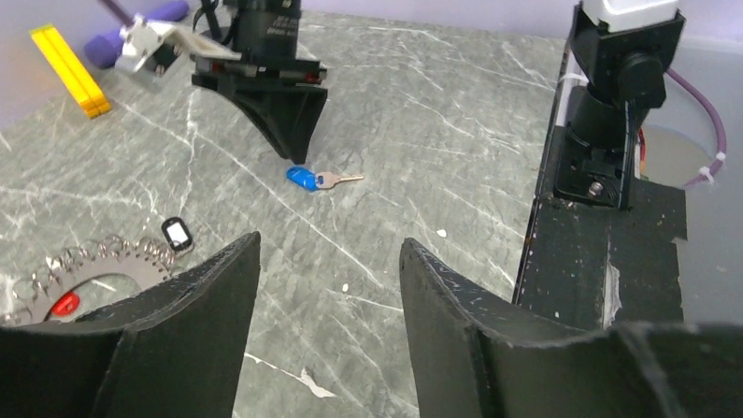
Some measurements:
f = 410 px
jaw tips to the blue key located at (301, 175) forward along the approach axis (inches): 8.7
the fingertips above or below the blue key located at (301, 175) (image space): below
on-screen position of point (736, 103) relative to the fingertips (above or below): above
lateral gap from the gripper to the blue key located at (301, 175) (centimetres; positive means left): 4.6
